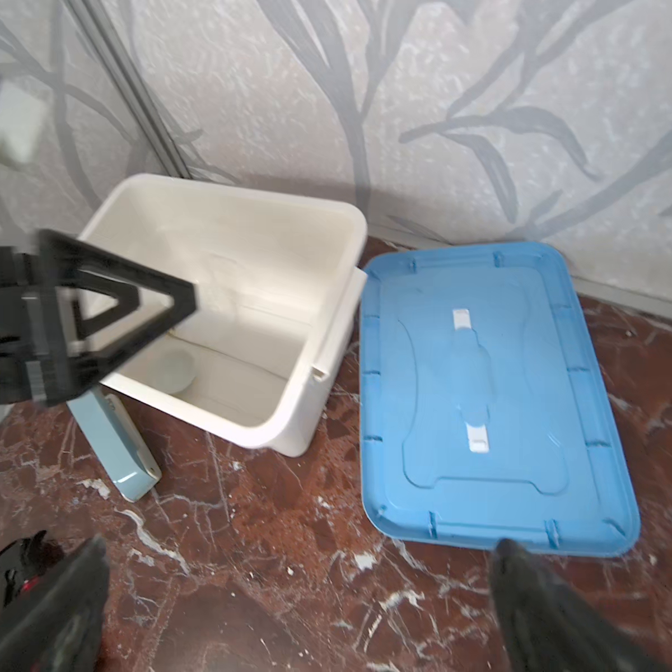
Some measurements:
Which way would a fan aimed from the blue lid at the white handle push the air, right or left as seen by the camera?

left

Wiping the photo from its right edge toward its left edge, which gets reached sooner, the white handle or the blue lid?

the blue lid

